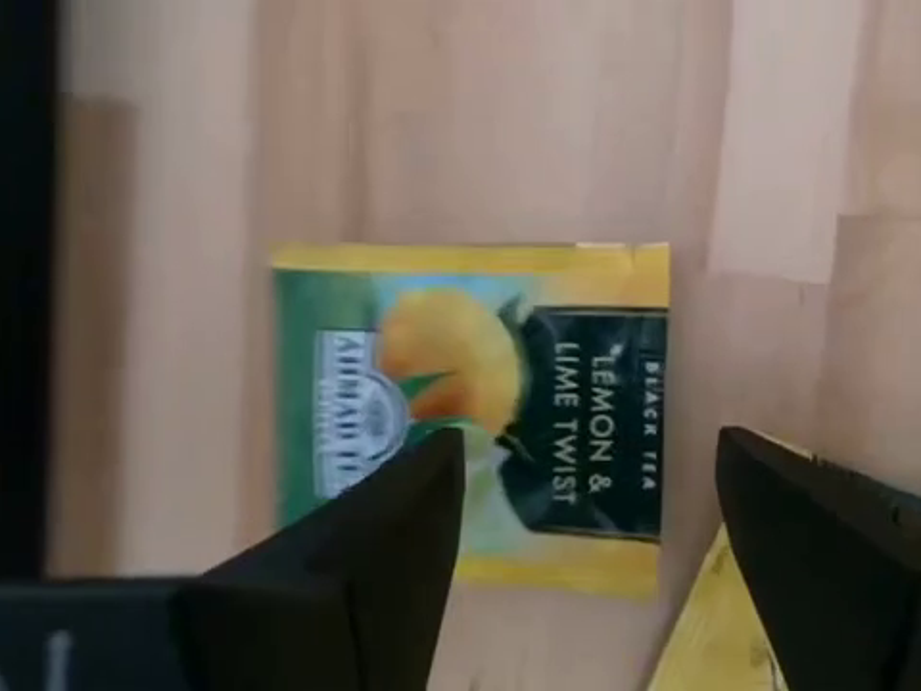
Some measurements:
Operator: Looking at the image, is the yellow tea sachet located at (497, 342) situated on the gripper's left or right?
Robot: Left, I think.
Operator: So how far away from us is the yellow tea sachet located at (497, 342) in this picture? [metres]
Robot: 0.114 m, roughly.
